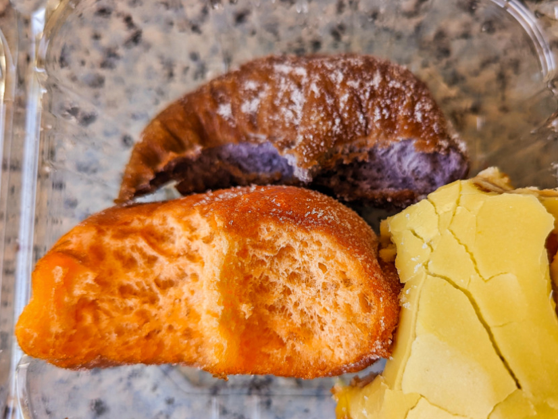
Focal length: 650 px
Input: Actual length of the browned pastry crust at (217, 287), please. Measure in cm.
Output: It's about 9.2 centimetres long.
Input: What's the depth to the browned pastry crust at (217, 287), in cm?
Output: The depth is 16.0 centimetres.
